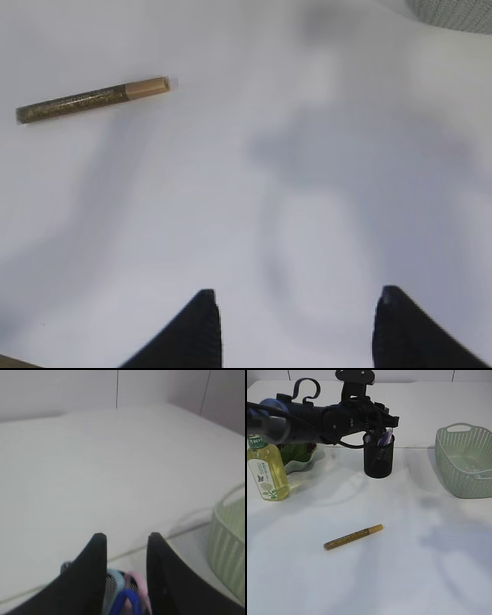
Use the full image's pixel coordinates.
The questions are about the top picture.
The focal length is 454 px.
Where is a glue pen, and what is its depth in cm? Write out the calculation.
Position in the image: (93, 99)
Edge pixels: (16, 117), (170, 83)
Span in the image = √((170 - 16)² + (117 - 83)²) = 158 px
True span ≈ 13.2 cm
Distance from the camera = focal length · true span / span in the image = 454 · 13.2 / 158 = 37.9 cm
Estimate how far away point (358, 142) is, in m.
0.366
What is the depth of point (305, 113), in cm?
37.1
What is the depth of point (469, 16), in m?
0.328
